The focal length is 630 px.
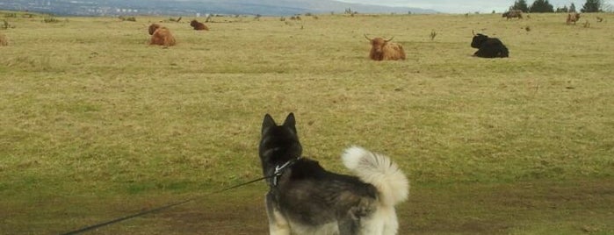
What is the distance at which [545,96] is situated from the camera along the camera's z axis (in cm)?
1731

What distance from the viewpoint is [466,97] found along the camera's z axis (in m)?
17.2

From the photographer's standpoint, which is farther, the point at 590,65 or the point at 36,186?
the point at 590,65

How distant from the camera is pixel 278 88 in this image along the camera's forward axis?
18.3 m

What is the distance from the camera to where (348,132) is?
1320 centimetres

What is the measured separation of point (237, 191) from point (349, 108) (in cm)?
617

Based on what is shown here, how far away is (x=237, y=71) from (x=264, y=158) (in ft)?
53.5

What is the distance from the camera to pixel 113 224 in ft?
26.5

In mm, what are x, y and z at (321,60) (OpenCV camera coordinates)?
(617, -2376, 25938)

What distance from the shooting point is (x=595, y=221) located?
27.8 feet

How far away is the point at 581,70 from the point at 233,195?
18067 millimetres

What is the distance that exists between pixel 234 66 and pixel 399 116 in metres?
10.4

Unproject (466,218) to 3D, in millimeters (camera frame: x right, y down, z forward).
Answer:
(2166, 1374, 8508)

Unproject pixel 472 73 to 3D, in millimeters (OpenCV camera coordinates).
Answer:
(5867, -1576, 22312)

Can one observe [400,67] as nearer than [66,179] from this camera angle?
No

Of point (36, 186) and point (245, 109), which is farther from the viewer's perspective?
point (245, 109)

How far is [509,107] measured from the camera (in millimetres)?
15930

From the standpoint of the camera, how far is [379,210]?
207 inches

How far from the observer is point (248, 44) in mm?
32562

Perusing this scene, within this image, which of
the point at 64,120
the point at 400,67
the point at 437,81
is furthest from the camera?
the point at 400,67

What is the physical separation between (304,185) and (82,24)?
153 ft

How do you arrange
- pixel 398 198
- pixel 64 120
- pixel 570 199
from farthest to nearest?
1. pixel 64 120
2. pixel 570 199
3. pixel 398 198

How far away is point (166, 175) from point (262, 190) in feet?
5.89
